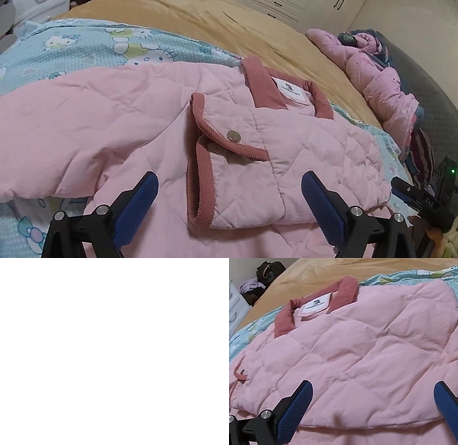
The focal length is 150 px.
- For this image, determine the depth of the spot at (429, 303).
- The spot at (429, 303) sits 0.159 metres from the camera.
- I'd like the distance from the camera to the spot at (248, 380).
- The spot at (248, 380) lies at roughly 0.258 metres from the camera.
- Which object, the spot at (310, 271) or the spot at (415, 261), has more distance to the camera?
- Between the spot at (310, 271) and the spot at (415, 261), the one lying at greater depth is the spot at (310, 271).
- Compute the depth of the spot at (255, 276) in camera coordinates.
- In this image, the depth of the spot at (255, 276) is roughly 1.841 metres.
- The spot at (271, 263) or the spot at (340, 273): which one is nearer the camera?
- Between the spot at (271, 263) and the spot at (340, 273), the one closer to the camera is the spot at (340, 273).
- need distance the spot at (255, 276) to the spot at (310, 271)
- Measured point to point, the spot at (255, 276) and the spot at (310, 271) are 1.828 metres apart.
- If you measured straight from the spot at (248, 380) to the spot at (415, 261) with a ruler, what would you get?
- Straight-line distance, the spot at (248, 380) to the spot at (415, 261): 0.491 metres.
